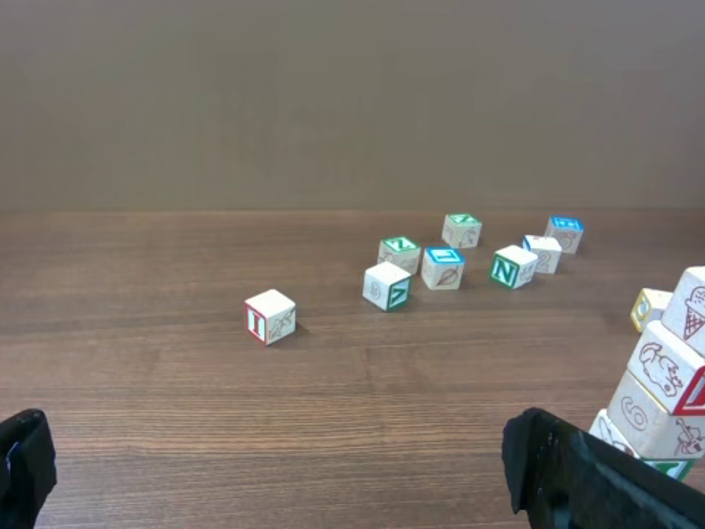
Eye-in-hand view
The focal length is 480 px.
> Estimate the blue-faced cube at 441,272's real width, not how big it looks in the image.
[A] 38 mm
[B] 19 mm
[A]
